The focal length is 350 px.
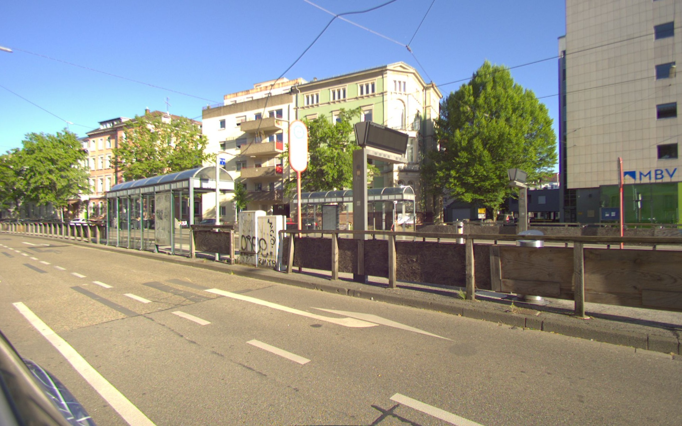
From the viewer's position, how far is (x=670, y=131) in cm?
2910

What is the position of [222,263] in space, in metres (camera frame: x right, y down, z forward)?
(-3.20, 1.42, 10.00)

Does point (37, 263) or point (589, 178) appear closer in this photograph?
point (37, 263)

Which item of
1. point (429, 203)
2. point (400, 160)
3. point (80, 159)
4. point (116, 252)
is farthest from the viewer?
point (80, 159)

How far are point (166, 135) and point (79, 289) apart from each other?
3908 centimetres

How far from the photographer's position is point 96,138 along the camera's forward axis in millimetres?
59943

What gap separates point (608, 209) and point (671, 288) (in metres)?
29.8

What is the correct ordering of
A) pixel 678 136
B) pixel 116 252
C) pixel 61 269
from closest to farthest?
pixel 61 269, pixel 116 252, pixel 678 136

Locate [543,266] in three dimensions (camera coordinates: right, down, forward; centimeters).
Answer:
(287, 74, 490)

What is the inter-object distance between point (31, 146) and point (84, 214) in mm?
13698

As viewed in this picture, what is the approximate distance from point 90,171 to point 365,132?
64.0m

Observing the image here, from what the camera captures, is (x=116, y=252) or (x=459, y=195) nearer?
(x=116, y=252)

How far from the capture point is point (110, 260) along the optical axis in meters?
12.4

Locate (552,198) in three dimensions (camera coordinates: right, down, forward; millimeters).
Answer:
(38696, -2284, 63112)

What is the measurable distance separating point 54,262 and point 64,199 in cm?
5314

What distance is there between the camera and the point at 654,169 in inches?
1170

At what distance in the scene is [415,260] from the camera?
243 inches

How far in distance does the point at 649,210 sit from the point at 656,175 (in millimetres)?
2585

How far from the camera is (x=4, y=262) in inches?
493

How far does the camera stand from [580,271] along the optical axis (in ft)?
15.1

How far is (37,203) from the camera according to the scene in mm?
62266

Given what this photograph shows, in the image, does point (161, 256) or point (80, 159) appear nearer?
point (161, 256)

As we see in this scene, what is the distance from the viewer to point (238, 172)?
4478 centimetres
